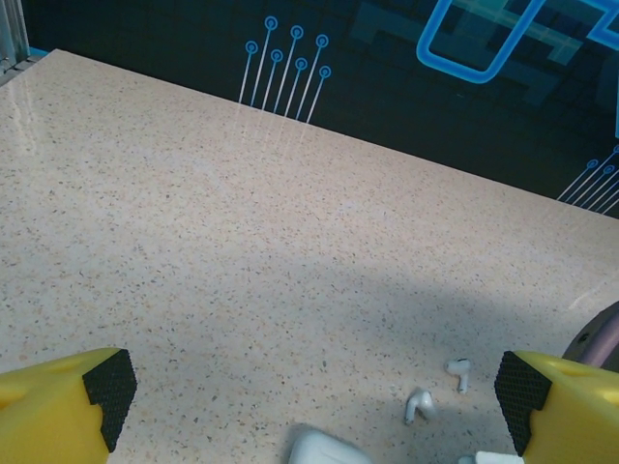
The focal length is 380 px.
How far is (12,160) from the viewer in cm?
36.5

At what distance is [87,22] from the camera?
1.686ft

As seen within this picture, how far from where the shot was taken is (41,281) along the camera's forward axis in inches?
11.49

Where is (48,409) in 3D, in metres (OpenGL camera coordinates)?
(-0.045, -0.031, -0.064)

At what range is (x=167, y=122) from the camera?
49.1 centimetres

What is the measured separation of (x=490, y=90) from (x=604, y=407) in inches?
23.96

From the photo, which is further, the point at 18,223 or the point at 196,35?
the point at 196,35

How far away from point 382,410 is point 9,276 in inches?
12.29

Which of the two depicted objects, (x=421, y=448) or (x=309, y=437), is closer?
(x=309, y=437)

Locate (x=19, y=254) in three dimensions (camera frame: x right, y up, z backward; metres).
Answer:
(-0.234, -0.019, -0.301)

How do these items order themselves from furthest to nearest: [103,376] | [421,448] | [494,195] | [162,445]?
1. [494,195]
2. [421,448]
3. [162,445]
4. [103,376]

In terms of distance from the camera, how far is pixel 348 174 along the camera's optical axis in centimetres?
53.9

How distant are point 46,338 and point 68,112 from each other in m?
0.30

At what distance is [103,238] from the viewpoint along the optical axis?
0.34 metres

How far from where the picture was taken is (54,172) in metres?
0.37

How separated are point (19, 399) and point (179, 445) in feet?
0.70

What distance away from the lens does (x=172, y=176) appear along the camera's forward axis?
422 mm

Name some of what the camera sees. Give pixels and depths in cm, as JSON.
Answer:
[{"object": "white case", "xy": [324, 448], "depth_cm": 25.4}]
